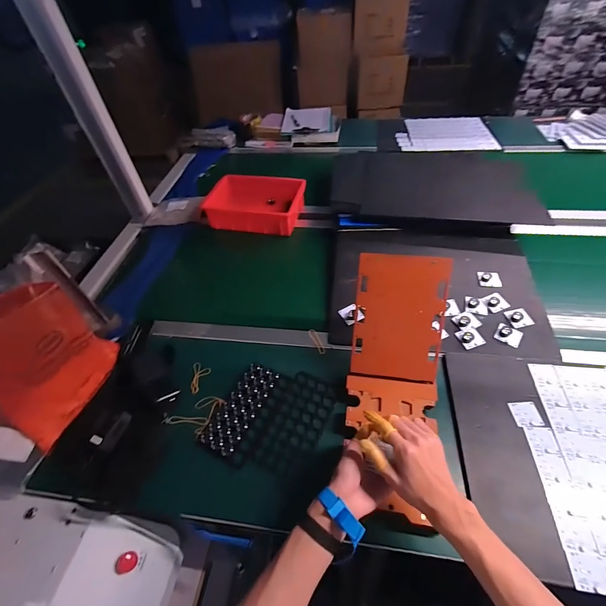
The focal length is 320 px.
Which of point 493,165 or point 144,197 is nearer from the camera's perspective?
point 144,197

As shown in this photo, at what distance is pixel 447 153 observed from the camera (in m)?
1.21

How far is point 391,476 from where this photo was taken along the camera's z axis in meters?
0.42

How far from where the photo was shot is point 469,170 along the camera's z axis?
1.11 metres

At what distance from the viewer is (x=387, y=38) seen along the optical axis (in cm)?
201.8

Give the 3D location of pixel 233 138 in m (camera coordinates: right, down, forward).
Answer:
(-0.294, -0.692, 1.340)

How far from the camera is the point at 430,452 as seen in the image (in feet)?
1.38

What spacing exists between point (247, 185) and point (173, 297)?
1.420ft

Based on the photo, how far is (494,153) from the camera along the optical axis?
1.22 m

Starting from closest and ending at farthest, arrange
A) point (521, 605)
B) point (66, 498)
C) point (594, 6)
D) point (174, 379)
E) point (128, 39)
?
1. point (521, 605)
2. point (66, 498)
3. point (174, 379)
4. point (594, 6)
5. point (128, 39)

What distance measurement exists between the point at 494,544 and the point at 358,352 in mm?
328

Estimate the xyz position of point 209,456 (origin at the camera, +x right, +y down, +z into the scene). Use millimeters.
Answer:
(-167, 276, 572)

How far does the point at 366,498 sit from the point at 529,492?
28.4cm

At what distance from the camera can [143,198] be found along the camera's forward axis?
1047 mm

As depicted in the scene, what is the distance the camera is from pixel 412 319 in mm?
590

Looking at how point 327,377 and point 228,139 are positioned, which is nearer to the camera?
point 327,377

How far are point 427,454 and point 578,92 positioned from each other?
2418 mm

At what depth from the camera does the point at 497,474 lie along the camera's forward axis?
1.733 ft

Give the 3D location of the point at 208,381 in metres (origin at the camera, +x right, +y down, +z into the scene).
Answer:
(-0.202, 0.167, 0.685)

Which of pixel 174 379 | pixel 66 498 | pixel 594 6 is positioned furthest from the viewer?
pixel 594 6

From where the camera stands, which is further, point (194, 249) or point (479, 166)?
point (479, 166)

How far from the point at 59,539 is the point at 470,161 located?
1504 millimetres

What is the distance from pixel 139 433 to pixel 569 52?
2550 millimetres
